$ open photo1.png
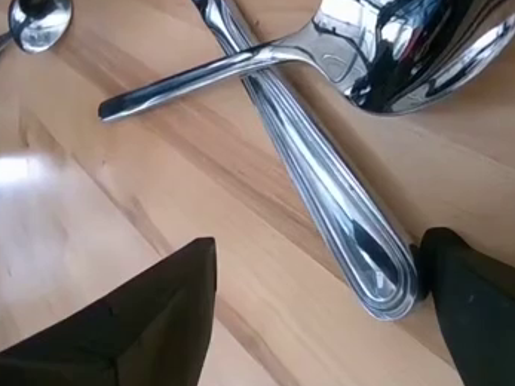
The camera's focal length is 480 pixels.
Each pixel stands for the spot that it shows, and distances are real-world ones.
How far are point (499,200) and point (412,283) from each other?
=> approximately 26 mm
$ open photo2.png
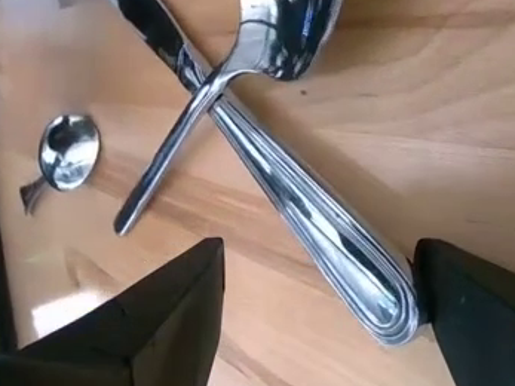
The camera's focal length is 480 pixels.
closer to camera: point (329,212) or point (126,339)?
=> point (126,339)
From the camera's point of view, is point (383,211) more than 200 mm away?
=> no
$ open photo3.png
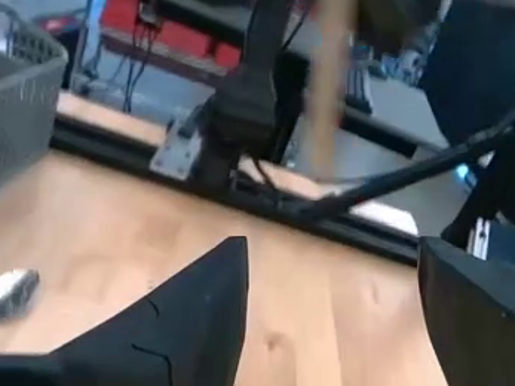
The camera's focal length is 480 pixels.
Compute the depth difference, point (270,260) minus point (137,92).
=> approximately -2014 mm
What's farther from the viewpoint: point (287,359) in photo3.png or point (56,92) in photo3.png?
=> point (56,92) in photo3.png
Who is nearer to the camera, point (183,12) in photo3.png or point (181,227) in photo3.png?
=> point (181,227) in photo3.png
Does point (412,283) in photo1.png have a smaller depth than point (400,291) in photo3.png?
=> yes
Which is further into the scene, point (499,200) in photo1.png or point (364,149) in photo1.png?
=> point (364,149) in photo1.png
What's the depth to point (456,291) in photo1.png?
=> approximately 88 mm
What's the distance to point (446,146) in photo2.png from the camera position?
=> approximately 91 mm
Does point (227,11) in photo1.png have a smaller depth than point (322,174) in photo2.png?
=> no
